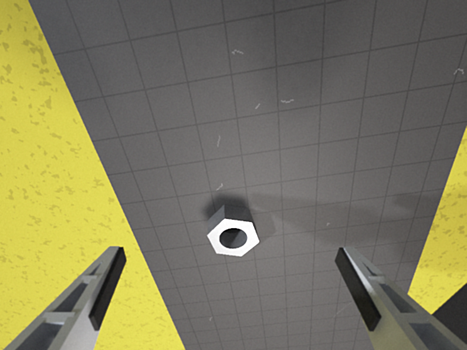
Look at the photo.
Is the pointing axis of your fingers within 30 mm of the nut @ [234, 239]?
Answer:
Nope
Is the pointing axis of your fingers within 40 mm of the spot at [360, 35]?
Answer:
Nope
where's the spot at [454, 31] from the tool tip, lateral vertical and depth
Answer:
Right by 115 mm, up by 81 mm and forward by 74 mm
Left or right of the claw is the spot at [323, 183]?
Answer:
Right
